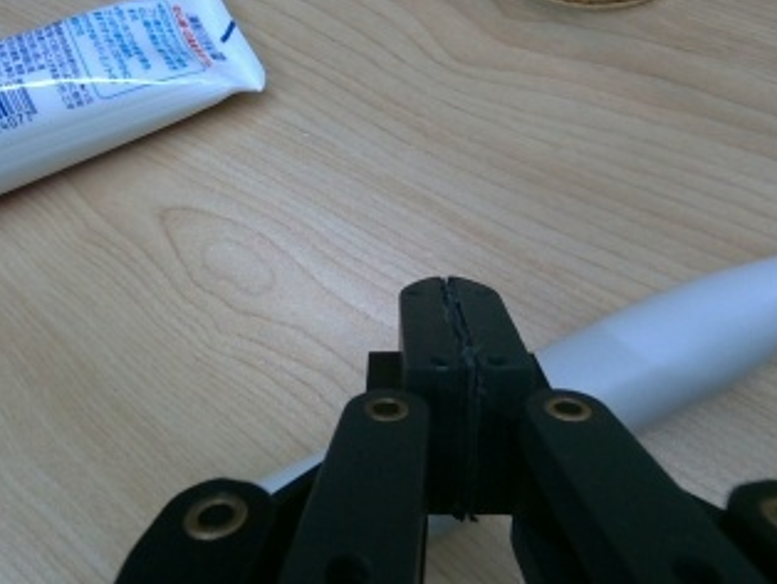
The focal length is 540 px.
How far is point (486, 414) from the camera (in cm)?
7.6
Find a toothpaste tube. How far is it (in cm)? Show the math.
Pixel: (6, 110)
Opposite edges: (23, 33), (73, 162)
Size in pixels = √((73 − 23)² + (162 − 33)²) = 138 px
True size ≈ 4.1 cm
Depth = focal length × true size / size in pixels = 540 × 4.1 / 138 = 16.0 cm
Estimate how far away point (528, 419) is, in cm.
6.9
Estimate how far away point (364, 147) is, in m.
0.162
